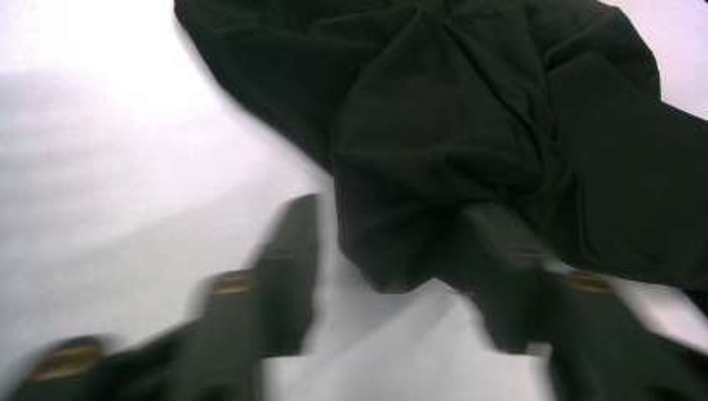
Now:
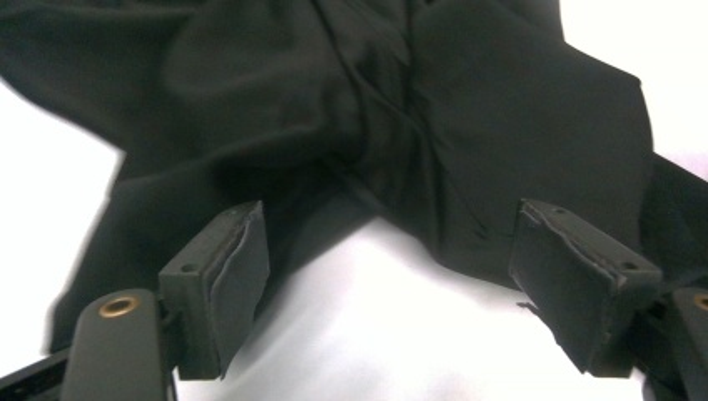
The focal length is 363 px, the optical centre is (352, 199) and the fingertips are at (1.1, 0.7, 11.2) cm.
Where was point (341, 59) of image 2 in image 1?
[509, 107]
